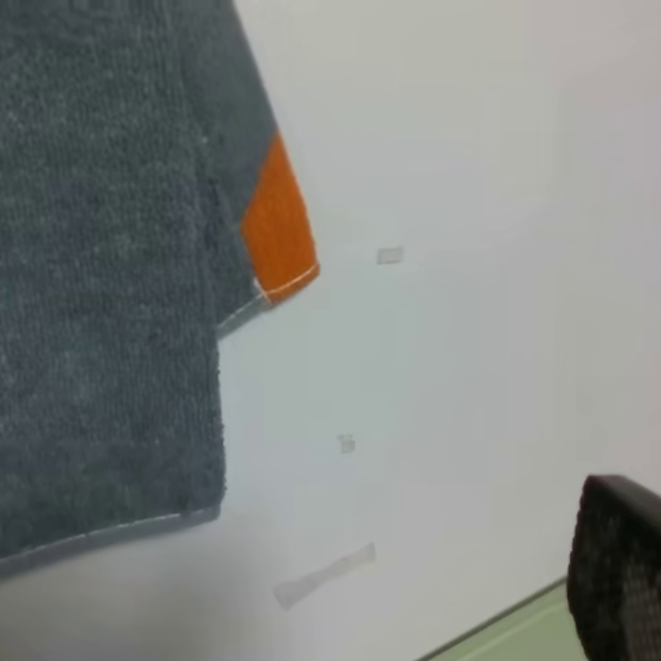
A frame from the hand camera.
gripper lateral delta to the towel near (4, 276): 60 millimeters to the left
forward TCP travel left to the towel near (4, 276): 123 millimeters
